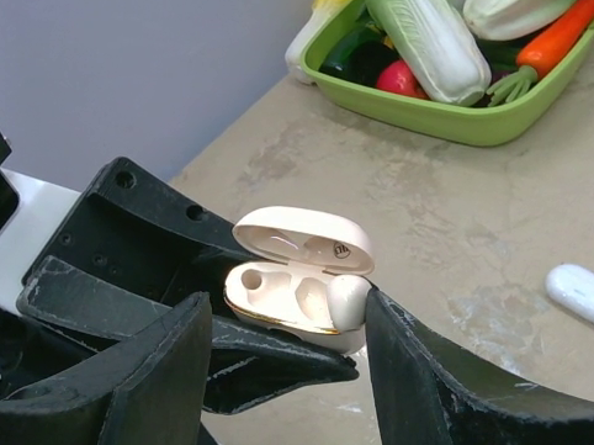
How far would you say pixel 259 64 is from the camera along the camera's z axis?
0.83 meters

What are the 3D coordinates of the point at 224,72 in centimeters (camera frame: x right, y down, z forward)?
(-11.7, -24.3, 79.5)

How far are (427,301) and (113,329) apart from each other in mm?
384

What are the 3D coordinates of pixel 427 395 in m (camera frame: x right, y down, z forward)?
(0.021, 0.028, 0.079)

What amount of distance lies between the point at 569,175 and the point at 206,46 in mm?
540

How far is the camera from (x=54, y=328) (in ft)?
0.56

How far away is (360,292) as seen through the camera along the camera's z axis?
0.503ft

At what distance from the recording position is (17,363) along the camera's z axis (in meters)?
0.27

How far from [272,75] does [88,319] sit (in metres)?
0.75

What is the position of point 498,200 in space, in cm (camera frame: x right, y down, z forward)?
(22.2, -2.4, 53.8)

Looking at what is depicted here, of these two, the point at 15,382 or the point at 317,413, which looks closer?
the point at 15,382

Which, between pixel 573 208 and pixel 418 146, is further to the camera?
pixel 418 146

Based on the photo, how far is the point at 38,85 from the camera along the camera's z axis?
62.9cm

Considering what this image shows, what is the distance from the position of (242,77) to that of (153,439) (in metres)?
0.79

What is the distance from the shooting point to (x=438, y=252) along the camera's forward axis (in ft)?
1.73

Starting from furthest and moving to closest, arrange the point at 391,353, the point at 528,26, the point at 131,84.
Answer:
the point at 131,84 → the point at 528,26 → the point at 391,353

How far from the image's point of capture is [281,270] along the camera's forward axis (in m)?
0.17

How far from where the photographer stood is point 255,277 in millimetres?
179

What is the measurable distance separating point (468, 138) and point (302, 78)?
1.033 ft

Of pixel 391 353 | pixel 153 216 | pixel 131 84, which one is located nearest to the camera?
pixel 391 353

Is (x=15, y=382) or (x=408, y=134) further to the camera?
(x=408, y=134)

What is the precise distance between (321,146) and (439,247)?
25.0 centimetres

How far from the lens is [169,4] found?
0.69 m
